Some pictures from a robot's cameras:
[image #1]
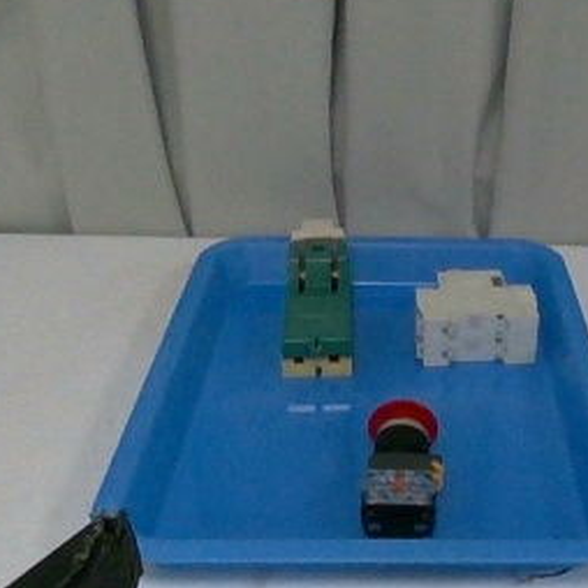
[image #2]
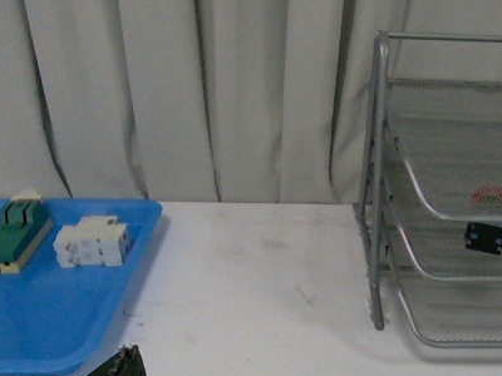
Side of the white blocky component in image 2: left.
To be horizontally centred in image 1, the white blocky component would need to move left.
